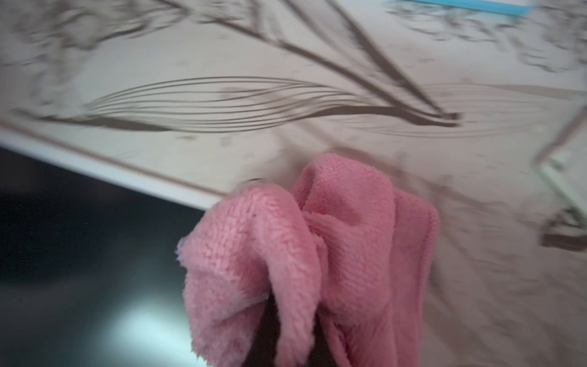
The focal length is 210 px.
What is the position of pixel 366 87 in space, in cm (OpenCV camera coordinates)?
(5.0, -5.6, 13.3)

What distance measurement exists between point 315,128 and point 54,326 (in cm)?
16.9

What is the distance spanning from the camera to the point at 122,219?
0.375 feet

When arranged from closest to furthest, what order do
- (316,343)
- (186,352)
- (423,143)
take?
(316,343), (186,352), (423,143)

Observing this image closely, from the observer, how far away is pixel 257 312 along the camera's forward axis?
0.09 m

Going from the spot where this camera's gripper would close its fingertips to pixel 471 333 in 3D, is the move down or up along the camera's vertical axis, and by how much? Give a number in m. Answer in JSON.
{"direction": "down", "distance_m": 0.026}

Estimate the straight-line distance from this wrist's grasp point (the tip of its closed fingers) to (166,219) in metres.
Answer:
0.08

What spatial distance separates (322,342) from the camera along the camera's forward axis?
0.06 meters

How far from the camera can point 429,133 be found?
0.13 meters

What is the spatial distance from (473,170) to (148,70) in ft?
0.69

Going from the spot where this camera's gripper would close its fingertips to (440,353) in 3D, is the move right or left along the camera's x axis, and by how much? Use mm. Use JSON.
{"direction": "right", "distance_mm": 79}

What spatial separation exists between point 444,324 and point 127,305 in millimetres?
168

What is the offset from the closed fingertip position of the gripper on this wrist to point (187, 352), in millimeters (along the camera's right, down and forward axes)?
(-52, 31, 9)

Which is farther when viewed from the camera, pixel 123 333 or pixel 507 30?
pixel 507 30

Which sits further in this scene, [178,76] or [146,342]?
[178,76]

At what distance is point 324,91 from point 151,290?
145 mm

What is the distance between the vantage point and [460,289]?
11.4 centimetres

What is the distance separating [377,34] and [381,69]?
2.5 cm

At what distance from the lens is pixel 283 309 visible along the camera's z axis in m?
0.07

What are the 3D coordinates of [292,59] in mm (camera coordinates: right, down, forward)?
(3, -74, 135)

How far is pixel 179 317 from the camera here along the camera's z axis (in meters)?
0.11

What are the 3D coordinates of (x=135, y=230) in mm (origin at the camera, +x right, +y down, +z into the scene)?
(-84, 26, 113)

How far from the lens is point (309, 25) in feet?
0.46

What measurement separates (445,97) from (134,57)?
20.3 centimetres

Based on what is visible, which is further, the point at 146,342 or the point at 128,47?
the point at 128,47

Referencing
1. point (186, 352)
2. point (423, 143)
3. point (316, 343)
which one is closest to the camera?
point (316, 343)

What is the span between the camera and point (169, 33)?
13.7 centimetres
